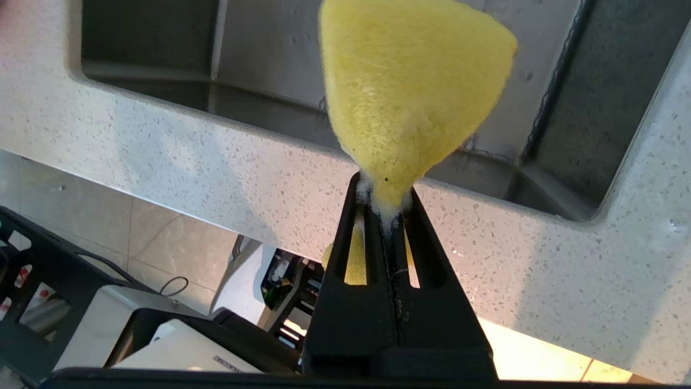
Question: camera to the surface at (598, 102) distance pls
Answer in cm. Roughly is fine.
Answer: About 31 cm.

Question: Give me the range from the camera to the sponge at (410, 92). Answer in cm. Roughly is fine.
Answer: About 9 cm.

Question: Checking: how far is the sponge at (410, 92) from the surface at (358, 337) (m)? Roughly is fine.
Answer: About 0.06 m.

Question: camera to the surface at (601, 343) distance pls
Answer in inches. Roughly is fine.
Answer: About 11 in.

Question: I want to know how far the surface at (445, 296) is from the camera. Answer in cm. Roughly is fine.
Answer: About 8 cm.

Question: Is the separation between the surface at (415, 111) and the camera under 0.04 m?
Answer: No.

